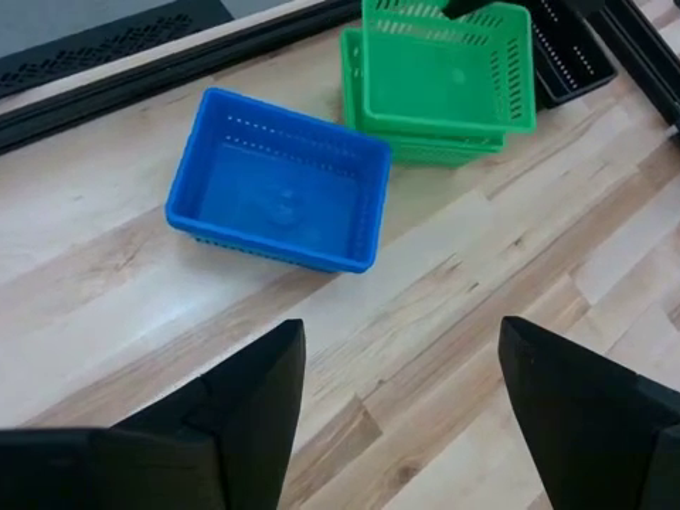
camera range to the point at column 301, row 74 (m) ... 0.47
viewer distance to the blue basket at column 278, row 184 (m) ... 0.41
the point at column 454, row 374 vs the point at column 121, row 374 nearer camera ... point at column 121, row 374
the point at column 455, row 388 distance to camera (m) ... 0.41
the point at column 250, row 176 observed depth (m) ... 0.41
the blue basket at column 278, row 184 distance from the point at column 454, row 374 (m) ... 0.24
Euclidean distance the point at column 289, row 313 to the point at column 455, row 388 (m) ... 0.17
